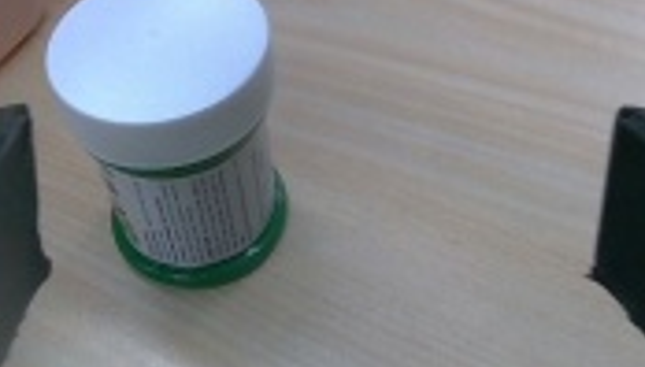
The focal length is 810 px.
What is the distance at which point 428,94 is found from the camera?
7.89 inches

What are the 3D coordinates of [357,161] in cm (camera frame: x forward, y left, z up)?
(18.9, -0.8, 0.5)

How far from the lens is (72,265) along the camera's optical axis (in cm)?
17.4

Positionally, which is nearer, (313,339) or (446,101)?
(313,339)

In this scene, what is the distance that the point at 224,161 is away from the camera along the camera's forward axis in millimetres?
140

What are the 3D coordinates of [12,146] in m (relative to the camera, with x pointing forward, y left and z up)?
(0.089, 0.035, 0.004)

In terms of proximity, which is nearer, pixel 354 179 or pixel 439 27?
pixel 354 179

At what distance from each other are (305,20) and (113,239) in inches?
3.23

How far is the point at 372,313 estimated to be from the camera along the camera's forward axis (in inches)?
6.54

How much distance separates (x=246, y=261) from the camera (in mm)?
168

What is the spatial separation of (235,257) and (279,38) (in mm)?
73

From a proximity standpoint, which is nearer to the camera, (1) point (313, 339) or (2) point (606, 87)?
(1) point (313, 339)

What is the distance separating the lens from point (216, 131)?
0.133 meters

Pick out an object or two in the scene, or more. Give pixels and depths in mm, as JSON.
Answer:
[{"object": "small jar", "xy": [172, 120], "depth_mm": 127}]

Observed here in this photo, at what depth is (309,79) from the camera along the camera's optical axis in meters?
0.205

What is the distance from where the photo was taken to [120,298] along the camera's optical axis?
0.169m

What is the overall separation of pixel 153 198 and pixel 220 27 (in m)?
0.033
